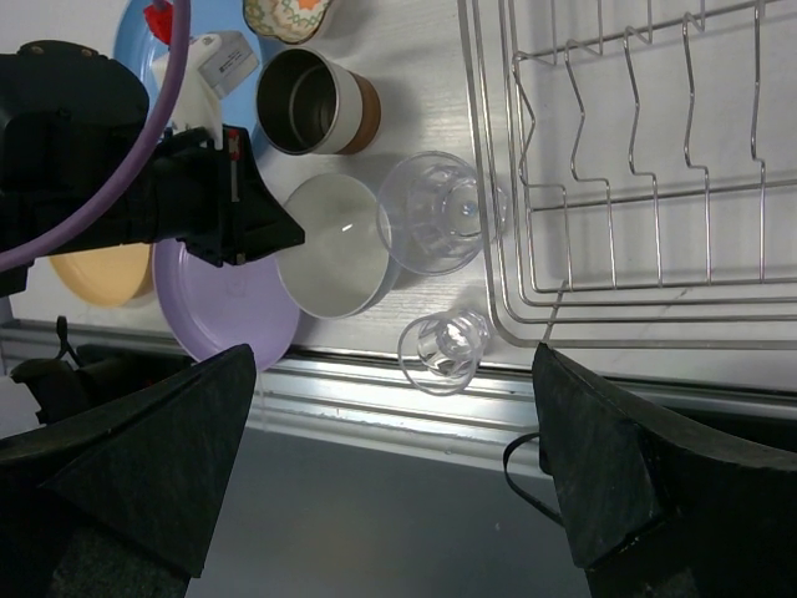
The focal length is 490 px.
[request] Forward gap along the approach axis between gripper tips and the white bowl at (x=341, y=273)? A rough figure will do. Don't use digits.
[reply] twenty-two centimetres
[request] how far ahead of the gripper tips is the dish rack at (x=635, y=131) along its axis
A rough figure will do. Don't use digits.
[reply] twenty-four centimetres
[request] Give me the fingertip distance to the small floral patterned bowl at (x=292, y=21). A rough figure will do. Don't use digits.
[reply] forty-one centimetres
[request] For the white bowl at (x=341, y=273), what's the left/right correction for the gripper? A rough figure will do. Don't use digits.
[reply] left six centimetres
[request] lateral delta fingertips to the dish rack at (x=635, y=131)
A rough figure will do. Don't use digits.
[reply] right seventeen centimetres
